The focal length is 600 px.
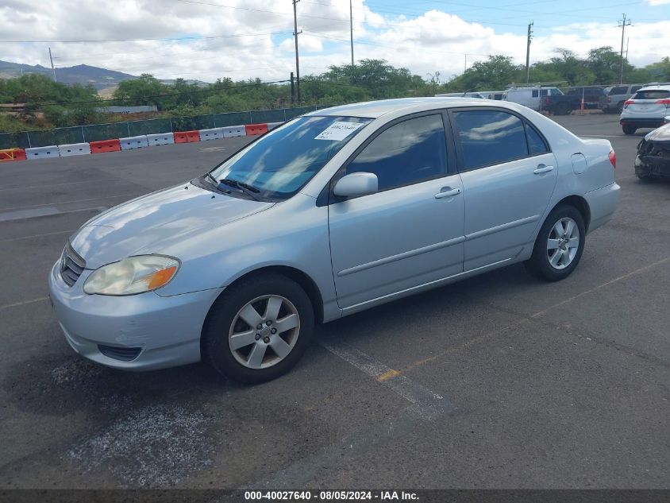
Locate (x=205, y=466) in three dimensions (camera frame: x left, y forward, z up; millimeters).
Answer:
(647, 2971, -1072)

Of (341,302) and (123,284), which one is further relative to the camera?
(341,302)

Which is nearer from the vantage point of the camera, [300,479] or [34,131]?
[300,479]

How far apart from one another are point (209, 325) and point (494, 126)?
9.57 ft

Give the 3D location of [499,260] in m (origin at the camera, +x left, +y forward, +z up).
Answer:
(-1.36, 4.94, -0.07)

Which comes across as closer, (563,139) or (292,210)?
(292,210)

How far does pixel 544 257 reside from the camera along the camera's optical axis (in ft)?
17.2

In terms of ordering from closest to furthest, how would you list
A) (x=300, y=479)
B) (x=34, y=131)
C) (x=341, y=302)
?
(x=300, y=479), (x=341, y=302), (x=34, y=131)

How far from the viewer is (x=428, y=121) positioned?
4.59 meters

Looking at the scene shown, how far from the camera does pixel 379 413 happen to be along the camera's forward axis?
134 inches

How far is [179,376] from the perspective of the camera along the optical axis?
3.94 metres

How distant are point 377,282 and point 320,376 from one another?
0.78 metres

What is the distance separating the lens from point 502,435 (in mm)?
3148

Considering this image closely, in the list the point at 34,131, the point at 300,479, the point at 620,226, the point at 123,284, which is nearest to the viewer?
the point at 300,479

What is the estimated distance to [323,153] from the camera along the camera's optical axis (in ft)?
13.9

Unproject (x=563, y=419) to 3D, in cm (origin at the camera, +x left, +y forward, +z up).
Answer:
(-126, 328, -92)

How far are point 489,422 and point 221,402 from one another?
1.56 metres

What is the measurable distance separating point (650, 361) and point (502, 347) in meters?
0.93

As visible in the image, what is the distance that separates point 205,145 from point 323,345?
21937 millimetres

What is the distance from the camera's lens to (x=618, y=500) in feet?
8.68

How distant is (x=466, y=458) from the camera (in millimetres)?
2964

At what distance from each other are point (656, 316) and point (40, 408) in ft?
14.4

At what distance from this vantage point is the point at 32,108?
3983 centimetres
